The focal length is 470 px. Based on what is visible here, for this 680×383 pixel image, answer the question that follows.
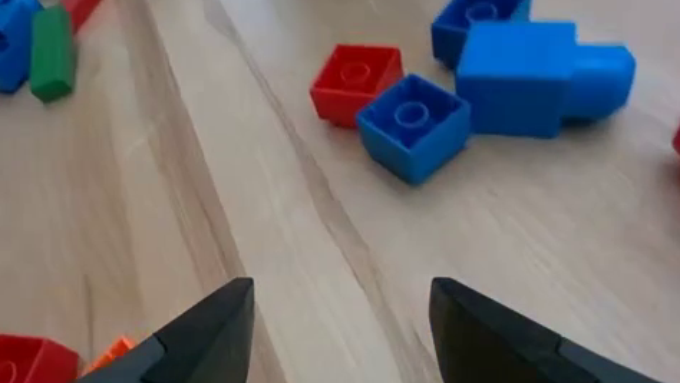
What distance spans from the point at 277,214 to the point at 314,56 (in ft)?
0.345

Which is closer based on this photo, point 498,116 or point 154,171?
point 498,116

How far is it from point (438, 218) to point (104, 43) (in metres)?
0.287

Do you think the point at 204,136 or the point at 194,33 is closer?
the point at 204,136

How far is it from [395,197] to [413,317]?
0.170 ft

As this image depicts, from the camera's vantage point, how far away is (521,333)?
0.077m

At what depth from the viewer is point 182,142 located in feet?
0.803

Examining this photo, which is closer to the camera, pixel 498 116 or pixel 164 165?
pixel 498 116

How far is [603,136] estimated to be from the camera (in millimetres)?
188

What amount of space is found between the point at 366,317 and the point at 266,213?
2.63 inches

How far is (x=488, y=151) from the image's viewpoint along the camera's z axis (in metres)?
0.196

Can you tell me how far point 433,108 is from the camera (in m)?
0.193

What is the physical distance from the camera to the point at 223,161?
229mm

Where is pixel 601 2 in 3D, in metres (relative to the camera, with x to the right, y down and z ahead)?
(0.122, -0.089, 0.233)

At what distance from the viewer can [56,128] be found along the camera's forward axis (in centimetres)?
28.4

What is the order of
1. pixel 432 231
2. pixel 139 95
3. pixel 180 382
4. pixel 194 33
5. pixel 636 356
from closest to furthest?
1. pixel 180 382
2. pixel 636 356
3. pixel 432 231
4. pixel 139 95
5. pixel 194 33

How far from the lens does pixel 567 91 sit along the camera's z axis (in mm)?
174

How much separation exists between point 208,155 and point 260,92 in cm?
4.7

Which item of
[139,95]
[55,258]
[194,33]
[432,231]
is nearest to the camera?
[432,231]

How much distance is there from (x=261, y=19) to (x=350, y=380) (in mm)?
233

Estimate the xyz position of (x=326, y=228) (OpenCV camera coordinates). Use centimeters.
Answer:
(-0.6, 1.5, 19.1)

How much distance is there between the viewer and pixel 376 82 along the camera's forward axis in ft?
0.698

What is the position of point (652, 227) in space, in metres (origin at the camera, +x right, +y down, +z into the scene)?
(0.103, 0.012, 0.162)
